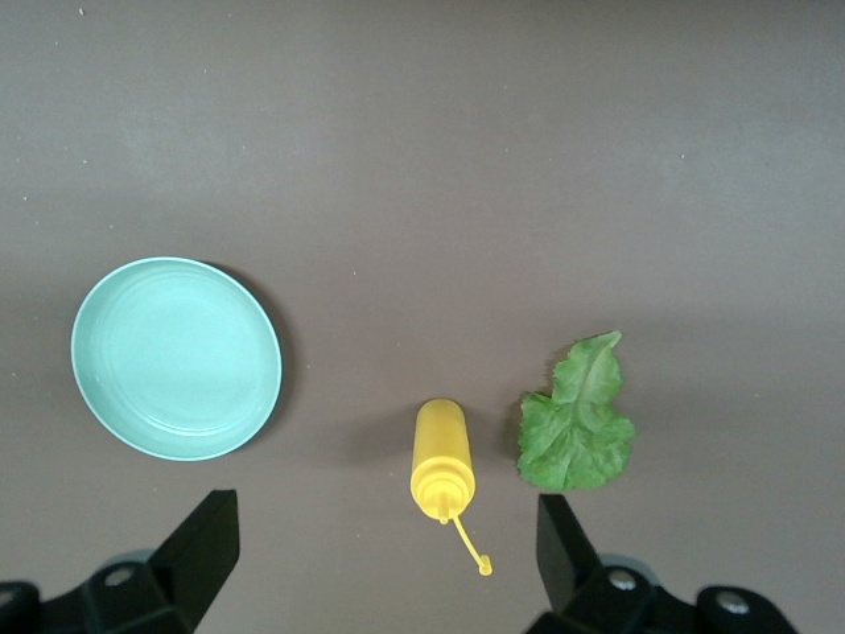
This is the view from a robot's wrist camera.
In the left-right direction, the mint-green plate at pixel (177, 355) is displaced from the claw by 22.8 centimeters to the left.
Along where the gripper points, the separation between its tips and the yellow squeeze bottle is 19.3 centimeters.
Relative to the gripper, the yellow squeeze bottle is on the right.
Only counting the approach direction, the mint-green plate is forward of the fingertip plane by 33.5 centimeters.
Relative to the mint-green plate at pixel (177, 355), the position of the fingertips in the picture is lower.
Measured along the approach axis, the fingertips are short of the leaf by 32.5 centimeters.
